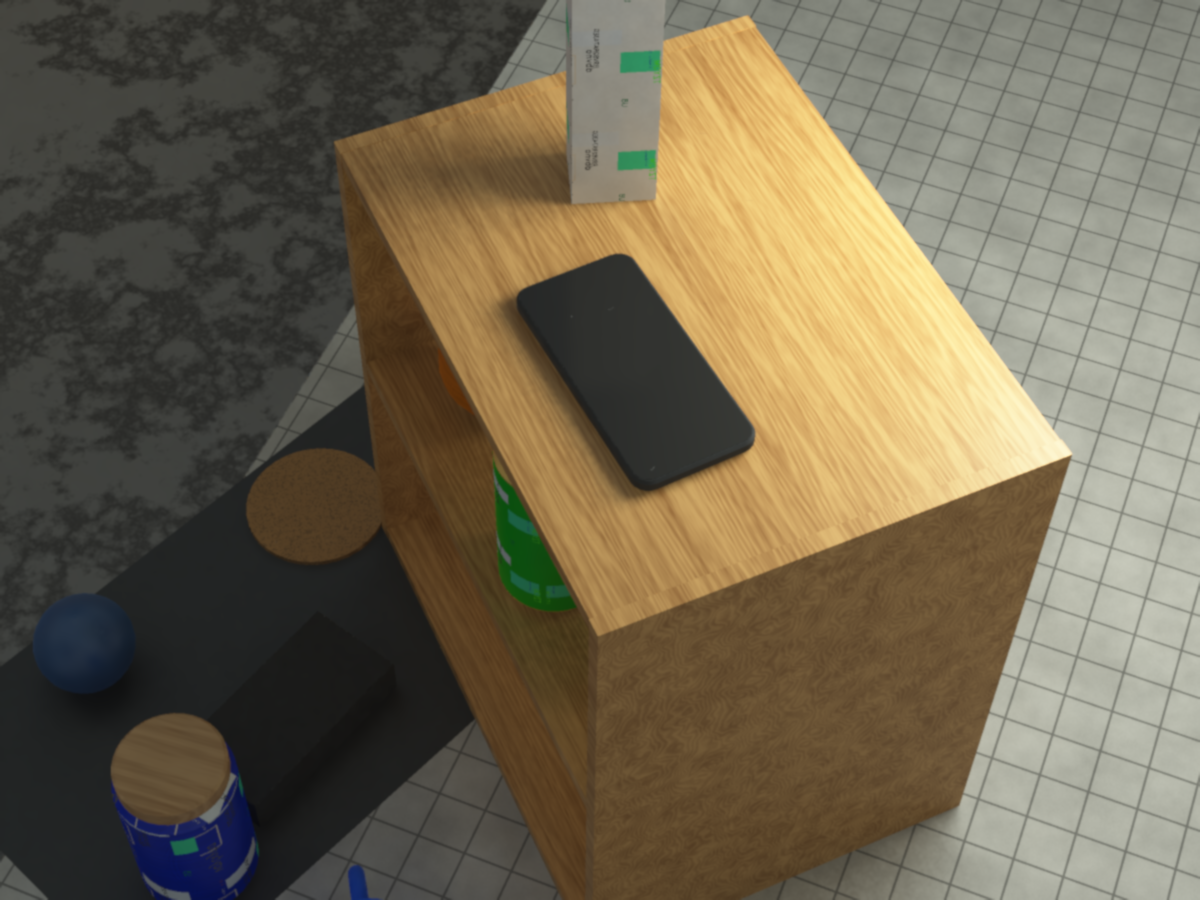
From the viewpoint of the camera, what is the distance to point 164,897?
4.249 feet

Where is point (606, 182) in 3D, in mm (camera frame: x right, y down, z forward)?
(4, -147, 1144)

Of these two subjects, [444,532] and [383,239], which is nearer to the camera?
[383,239]

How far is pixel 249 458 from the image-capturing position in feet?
8.641

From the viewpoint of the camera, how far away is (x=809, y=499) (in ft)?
3.402

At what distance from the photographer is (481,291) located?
111.7cm

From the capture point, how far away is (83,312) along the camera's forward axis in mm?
2777

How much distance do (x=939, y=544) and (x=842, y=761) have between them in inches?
8.24

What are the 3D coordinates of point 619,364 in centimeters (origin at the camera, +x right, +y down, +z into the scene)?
(1.0, -4.4, 107.7)

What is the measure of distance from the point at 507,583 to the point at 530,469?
0.180m

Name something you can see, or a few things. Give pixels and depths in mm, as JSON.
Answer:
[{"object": "jar", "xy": [184, 809], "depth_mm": 1208}, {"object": "coaster", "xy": [315, 506], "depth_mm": 1495}]

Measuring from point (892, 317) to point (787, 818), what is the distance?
329 millimetres

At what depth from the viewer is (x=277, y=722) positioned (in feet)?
4.460

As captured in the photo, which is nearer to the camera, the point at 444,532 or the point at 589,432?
the point at 589,432

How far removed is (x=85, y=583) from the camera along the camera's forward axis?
8.260 ft

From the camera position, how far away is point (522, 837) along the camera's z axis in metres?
1.344

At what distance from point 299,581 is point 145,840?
0.900 ft

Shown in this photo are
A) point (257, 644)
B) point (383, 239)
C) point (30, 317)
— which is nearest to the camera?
point (383, 239)
